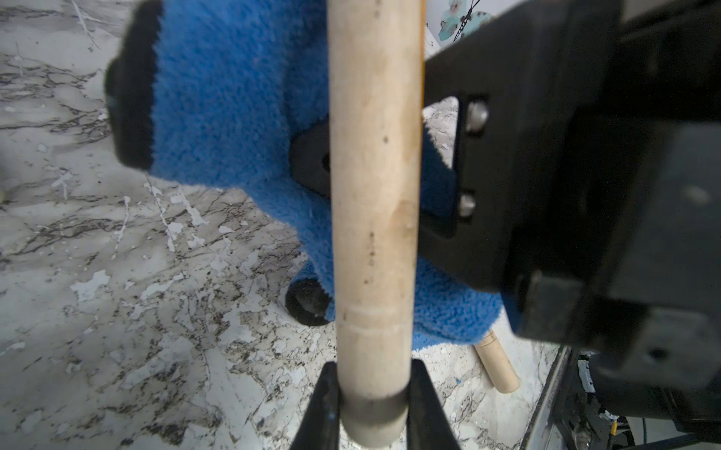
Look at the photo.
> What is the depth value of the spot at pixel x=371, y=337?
The depth is 64 mm.
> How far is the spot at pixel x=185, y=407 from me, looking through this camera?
The camera is 137 mm from the spot at pixel x=185, y=407.
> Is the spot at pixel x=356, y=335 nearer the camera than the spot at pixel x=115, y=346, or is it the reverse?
That's the spot at pixel x=356, y=335.
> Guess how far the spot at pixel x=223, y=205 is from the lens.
The spot at pixel x=223, y=205 sits about 191 mm away.
